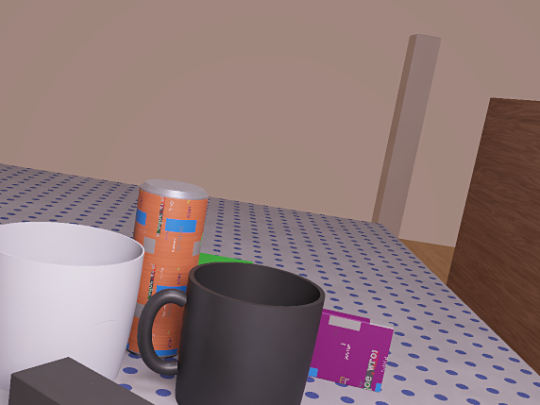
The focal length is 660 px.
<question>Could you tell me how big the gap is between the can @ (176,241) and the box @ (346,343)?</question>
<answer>around 79 mm</answer>
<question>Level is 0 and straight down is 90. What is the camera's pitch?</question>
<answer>around 10°</answer>
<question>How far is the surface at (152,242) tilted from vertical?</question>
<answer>around 0°</answer>
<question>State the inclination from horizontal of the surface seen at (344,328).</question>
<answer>around 90°</answer>
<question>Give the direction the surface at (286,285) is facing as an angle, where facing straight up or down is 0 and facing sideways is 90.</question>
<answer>around 90°</answer>
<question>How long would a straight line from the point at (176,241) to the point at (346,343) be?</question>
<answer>around 157 mm</answer>
